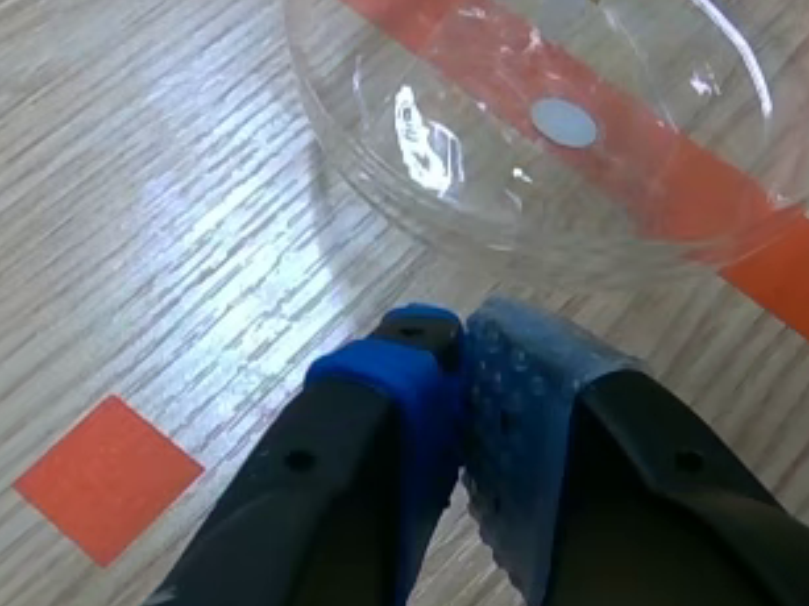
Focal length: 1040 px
- From this vantage point, how far off is the small orange tape square at <114, 472>?
- about 15 centimeters
- Teleop here, how wide is the small orange tape square at <114, 472> so I can set the jaws?
- about 2 centimeters
